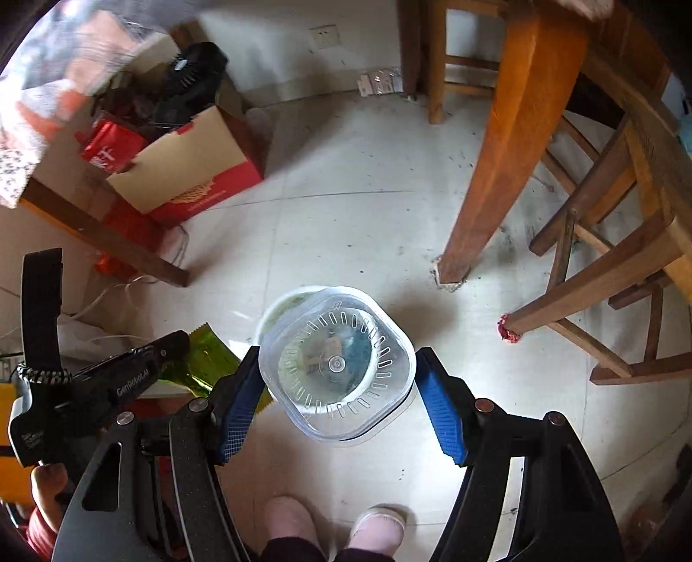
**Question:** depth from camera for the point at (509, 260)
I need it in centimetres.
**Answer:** Close to 50.2 centimetres.

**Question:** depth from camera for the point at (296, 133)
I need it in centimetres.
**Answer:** Close to 72.9 centimetres.

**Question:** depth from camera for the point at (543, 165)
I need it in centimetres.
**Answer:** Close to 55.2 centimetres.

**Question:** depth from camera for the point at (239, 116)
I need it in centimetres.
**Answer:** Close to 57.5 centimetres.

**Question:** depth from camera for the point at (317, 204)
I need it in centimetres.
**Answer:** Close to 62.9 centimetres.

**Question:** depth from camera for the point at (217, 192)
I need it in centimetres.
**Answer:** Close to 64.5 centimetres.

